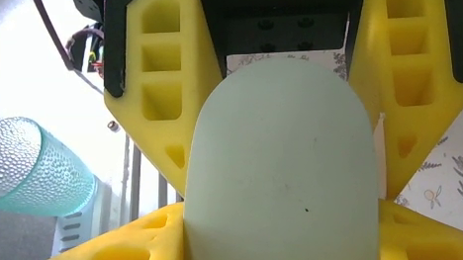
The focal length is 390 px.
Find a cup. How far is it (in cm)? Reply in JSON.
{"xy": [18, 169], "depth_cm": 32.0}
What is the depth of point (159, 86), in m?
0.102
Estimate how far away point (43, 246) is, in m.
0.378
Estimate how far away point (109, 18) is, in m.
0.106
